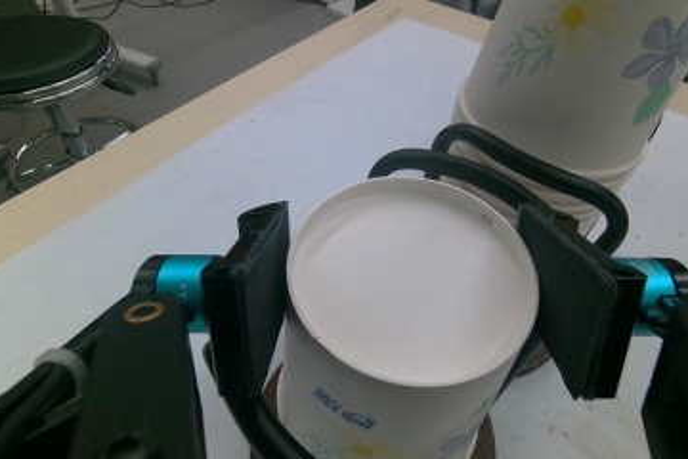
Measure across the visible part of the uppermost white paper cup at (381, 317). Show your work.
True size ≈ 4.9 cm
Edges: (290, 312), (530, 327)
Size in the image = √((530 − 290)² + (327 − 312)²) = 240 px
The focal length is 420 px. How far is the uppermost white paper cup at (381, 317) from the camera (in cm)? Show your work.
Distance = focal length × true size ÷ size in the image = 420 × 4.9 ÷ 240 = 8.6 cm
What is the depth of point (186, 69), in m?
1.514
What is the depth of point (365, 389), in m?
0.078
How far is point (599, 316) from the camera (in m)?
0.072
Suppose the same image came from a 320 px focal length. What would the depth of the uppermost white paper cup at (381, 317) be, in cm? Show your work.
Distance = focal length × true size ÷ size in the image = 320 × 4.9 ÷ 240 = 6.5 cm
